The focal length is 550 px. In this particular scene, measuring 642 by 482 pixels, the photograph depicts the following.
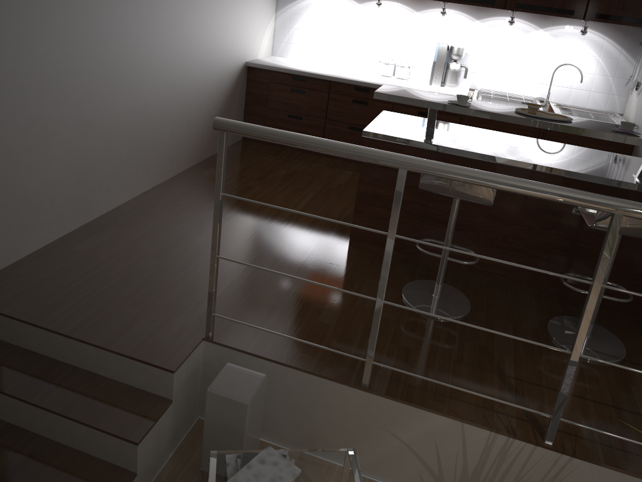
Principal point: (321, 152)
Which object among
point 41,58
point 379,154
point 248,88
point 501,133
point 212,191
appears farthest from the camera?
point 248,88

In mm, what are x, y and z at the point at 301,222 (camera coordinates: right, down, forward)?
(-139, 490, 3877)

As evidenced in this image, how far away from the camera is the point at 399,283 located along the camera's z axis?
10.6 ft

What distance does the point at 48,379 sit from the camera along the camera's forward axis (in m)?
2.39

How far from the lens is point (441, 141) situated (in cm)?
336

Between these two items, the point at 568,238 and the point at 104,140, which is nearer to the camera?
the point at 568,238

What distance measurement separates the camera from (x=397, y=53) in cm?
552

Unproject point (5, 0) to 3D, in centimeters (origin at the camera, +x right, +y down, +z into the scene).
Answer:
(-148, -72, 257)

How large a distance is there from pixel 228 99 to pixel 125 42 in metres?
1.68

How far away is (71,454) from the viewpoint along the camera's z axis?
2224 mm

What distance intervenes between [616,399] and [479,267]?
1.07 m

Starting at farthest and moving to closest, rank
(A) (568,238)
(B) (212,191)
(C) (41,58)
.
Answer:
(B) (212,191) → (A) (568,238) → (C) (41,58)

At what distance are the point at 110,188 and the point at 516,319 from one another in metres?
2.64

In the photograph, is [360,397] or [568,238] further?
[568,238]

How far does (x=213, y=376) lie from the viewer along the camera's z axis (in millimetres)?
2590

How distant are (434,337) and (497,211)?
915 mm

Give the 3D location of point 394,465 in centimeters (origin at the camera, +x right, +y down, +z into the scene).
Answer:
(32, 137, 241)

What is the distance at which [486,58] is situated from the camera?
208 inches

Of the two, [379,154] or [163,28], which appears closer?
[379,154]

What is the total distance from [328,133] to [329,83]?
0.48m

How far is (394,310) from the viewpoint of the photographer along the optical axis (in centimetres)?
295

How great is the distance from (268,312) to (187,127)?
212cm

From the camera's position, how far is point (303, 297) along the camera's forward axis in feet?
9.74
